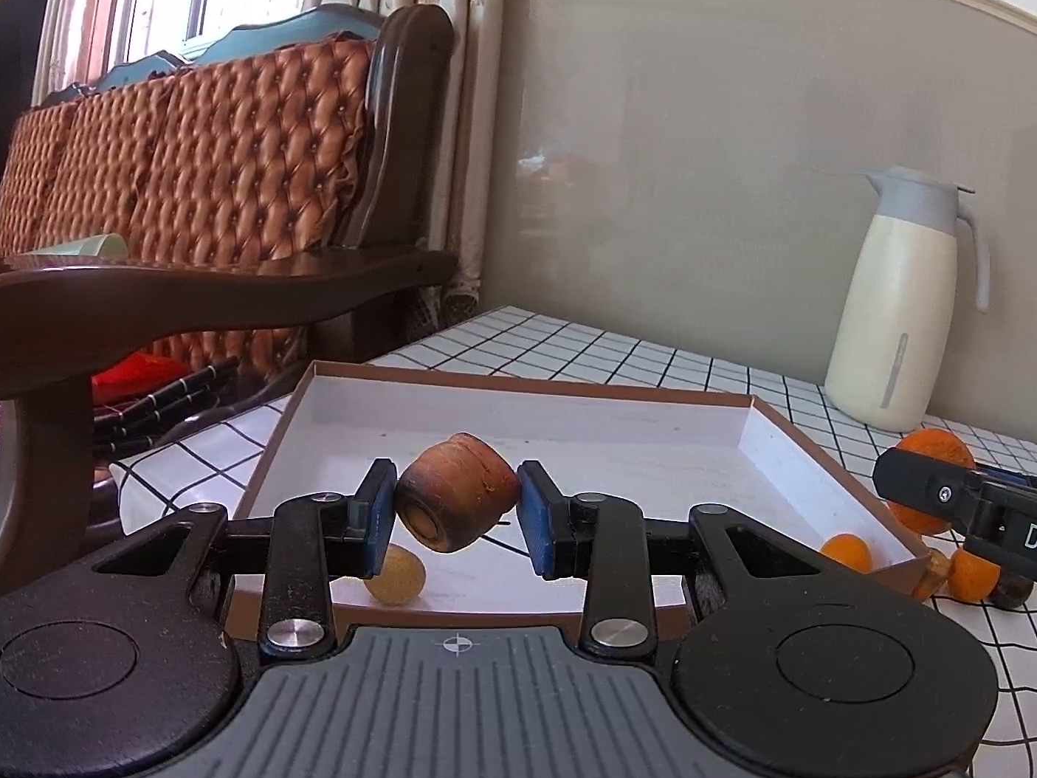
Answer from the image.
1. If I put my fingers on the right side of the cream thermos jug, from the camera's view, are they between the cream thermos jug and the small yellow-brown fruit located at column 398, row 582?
no
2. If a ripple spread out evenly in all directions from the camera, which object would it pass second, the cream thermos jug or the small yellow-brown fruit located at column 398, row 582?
the cream thermos jug
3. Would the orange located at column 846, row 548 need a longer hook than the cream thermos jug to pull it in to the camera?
no
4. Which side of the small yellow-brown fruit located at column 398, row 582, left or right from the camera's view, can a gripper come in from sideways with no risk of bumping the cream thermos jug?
left
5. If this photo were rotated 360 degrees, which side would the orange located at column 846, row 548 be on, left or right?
right
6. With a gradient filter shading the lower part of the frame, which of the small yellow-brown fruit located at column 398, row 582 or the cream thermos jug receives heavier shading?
the small yellow-brown fruit
